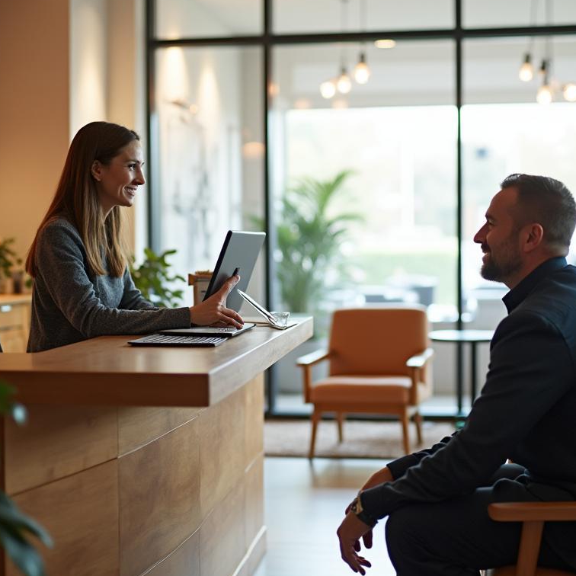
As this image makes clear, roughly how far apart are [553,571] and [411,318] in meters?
3.86

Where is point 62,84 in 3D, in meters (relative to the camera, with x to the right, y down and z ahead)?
(-1.35, -1.22, 5.92)

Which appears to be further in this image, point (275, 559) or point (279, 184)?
point (279, 184)

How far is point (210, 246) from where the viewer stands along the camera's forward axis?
6954mm

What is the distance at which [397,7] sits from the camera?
6.60 metres

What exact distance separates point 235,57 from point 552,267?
192 inches

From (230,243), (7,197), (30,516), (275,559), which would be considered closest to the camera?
(30,516)

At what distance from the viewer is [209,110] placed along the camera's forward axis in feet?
22.7

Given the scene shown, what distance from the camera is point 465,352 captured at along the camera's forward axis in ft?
22.1

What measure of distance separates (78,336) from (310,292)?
13.1 feet

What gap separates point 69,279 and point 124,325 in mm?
206

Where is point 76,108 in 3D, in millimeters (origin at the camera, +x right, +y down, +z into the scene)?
(-1292, -1097, 6019)

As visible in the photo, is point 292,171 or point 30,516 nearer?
point 30,516

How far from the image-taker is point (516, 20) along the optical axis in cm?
650

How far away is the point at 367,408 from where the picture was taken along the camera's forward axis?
550 cm

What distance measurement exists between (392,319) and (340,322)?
0.31m

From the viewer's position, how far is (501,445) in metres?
2.10

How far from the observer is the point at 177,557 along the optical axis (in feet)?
8.95

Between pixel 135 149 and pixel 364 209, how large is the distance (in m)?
3.90

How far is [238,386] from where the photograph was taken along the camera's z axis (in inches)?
87.1

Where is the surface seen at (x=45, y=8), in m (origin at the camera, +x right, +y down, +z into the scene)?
(-1.46, -1.69, 5.93)

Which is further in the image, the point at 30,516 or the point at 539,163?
the point at 539,163

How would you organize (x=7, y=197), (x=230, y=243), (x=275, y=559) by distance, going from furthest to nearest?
(x=7, y=197), (x=275, y=559), (x=230, y=243)
